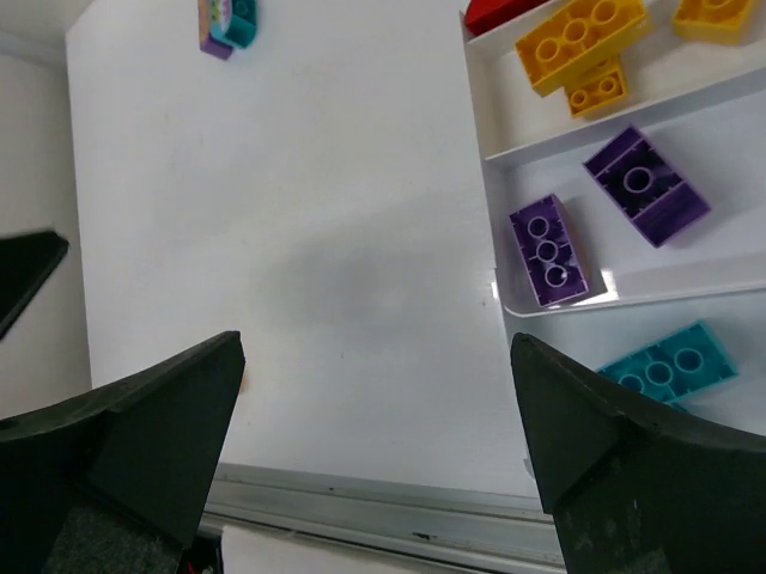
**Measuring the gap starting at the yellow brick at pixel (589, 30) and ending at the gripper, which direction would the ruler point, from the camera's view, right or left?**
left

**If I crop the image to keep only what lies left of the gripper, will the yellow brick at pixel (589, 30) still be in the crop?**
no

**To set a cup down right next to the purple brick at pixel (655, 197), which side of the image should it go on, left or right?**
right

